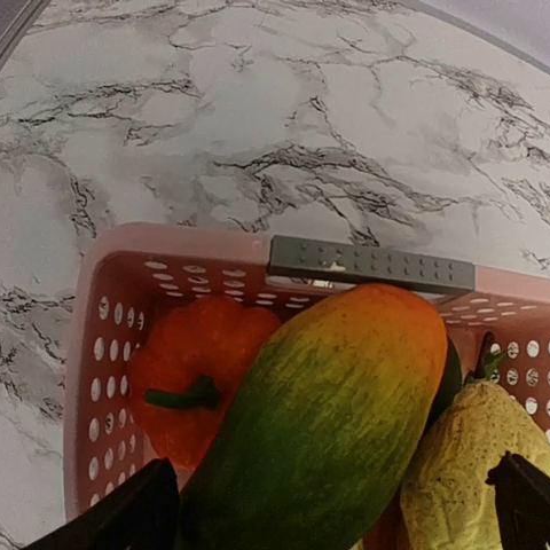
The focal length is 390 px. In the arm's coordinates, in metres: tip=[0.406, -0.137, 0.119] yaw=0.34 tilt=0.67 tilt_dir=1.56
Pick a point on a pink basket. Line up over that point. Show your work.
Pink basket: at (143, 269)
Spot straight below the gripper: (334, 482)
Offset right in the image ≈ -0.062 m
Offset up in the image ≈ 0.067 m
Image right, in the arm's axes = (cos(yaw), sin(yaw)) = (cos(0.34), sin(0.34)) = (0.943, 0.333)
Image up, in the arm's axes = (-sin(yaw), cos(yaw)) = (-0.333, 0.943)
Move = offset right · image right + offset up · image up = -0.062 · (0.943, 0.333) + 0.067 · (-0.333, 0.943) = (-0.081, 0.043) m
New position = tip + move = (0.406, -0.137) + (-0.081, 0.043) = (0.325, -0.094) m
Distance to move = √((-0.081)² + 0.043²) = 0.092 m
Lined up before moving (within 0.02 m)? 0.092 ≥ 0.02, so no
